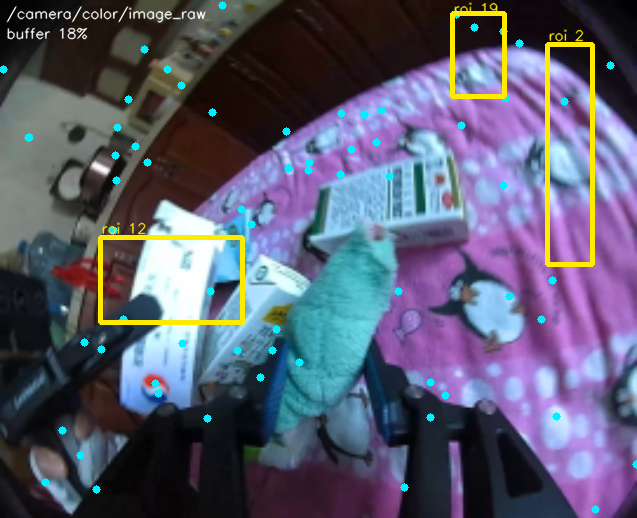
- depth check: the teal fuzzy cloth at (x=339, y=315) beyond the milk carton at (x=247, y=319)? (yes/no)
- no
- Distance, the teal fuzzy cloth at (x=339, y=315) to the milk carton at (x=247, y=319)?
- 0.077 meters
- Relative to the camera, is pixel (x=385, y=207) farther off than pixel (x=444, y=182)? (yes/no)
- yes
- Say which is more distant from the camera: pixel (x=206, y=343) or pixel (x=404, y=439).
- pixel (x=206, y=343)
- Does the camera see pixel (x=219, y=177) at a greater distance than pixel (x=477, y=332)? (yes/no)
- yes
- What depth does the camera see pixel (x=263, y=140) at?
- 1.220 meters
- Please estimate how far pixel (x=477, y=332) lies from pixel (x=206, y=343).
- 0.188 meters
